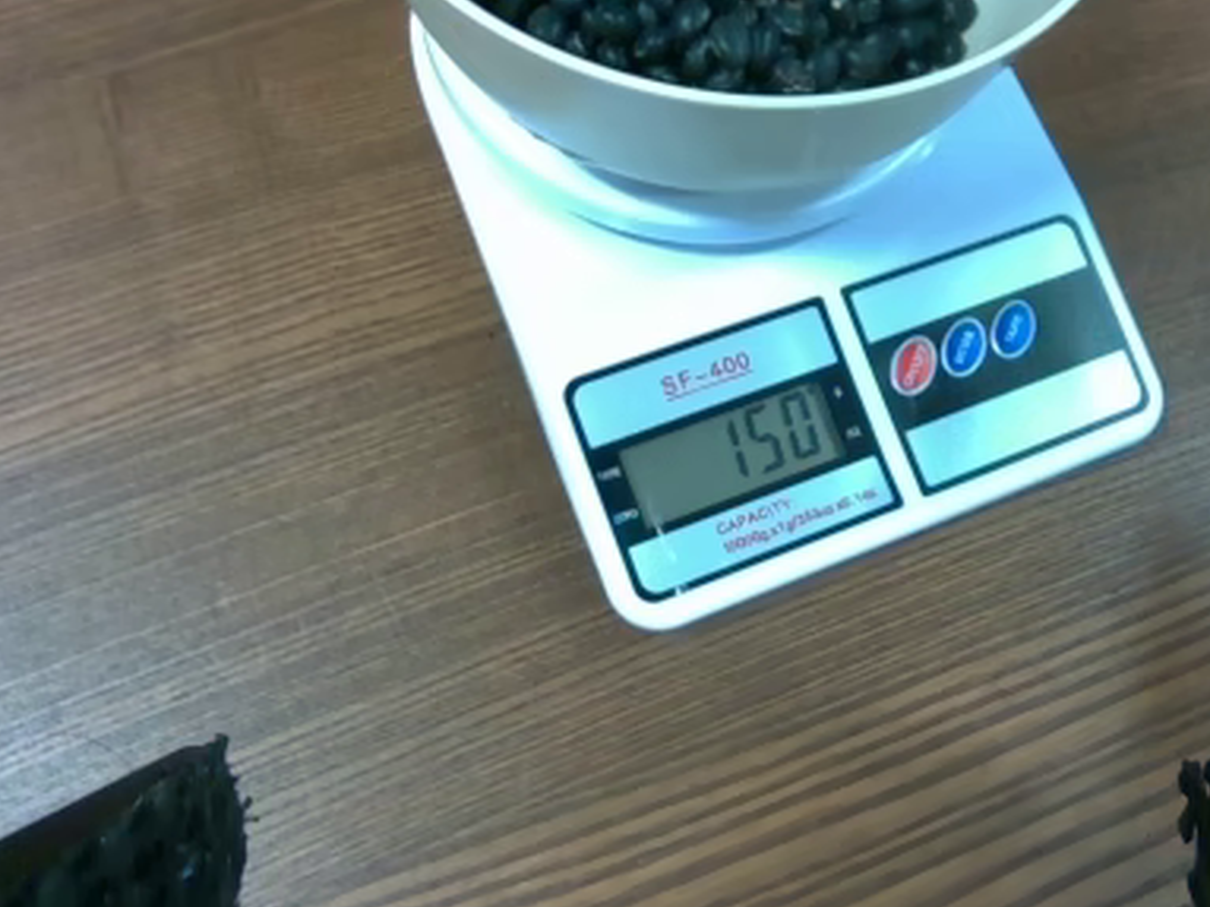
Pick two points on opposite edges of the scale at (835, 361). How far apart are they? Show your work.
True size ≈ 15.0 cm
Opposite edges: (512, 340), (1046, 136)
Apparent size = √((1046 - 512)² + (340 - 136)²) = 572 px
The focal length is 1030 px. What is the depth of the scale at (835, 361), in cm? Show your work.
Depth = focal length · true size / apparent size = 1030 · 15.0 / 572 = 27.0 cm
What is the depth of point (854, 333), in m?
0.254
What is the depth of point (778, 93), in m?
0.227
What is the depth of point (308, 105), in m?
0.277
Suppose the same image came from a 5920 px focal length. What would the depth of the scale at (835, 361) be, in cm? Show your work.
Depth = focal length · true size / apparent size = 5920 · 15.0 / 572 = 155.2 cm
